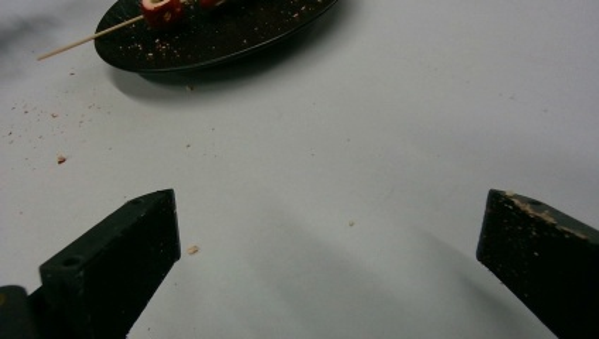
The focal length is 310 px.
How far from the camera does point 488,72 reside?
0.537ft

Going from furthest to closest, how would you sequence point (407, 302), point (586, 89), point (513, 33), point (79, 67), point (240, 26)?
point (79, 67) → point (240, 26) → point (513, 33) → point (586, 89) → point (407, 302)

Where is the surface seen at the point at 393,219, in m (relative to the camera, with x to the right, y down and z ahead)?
(0.038, 0.020, 0.123)

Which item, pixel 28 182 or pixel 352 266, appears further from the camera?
pixel 28 182

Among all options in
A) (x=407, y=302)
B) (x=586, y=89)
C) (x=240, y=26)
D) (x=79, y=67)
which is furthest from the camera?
(x=79, y=67)

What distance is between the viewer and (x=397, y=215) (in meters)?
0.124

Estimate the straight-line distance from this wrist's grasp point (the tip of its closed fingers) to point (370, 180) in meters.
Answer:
0.034

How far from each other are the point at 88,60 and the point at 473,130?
30.3 centimetres

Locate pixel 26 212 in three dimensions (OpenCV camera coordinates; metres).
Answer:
(-0.148, 0.024, 0.166)

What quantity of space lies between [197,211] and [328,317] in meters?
0.077

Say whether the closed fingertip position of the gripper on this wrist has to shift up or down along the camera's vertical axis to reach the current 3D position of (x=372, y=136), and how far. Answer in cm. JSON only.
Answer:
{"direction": "up", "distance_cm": 2.3}

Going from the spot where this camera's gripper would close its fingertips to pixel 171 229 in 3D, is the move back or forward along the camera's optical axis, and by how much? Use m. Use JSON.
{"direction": "back", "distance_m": 0.027}

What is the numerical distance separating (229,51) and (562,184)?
18.3cm

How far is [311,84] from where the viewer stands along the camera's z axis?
0.615 ft

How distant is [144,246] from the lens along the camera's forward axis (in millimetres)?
72

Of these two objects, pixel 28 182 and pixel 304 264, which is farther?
pixel 28 182

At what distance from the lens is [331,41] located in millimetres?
211

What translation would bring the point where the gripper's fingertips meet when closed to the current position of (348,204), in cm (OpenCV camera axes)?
(1.2, 0.8, 2.0)

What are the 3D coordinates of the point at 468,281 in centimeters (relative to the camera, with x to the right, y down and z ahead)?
(5.8, 3.9, 10.4)

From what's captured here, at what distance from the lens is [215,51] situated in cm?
19.9

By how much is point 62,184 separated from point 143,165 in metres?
0.049

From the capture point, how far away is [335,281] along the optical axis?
113 mm

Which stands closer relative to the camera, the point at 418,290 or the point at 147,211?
the point at 147,211

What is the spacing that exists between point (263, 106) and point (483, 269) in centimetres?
13.5

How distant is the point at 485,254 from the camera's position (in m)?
0.084

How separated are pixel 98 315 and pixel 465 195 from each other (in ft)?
0.412

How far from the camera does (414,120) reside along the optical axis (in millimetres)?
153
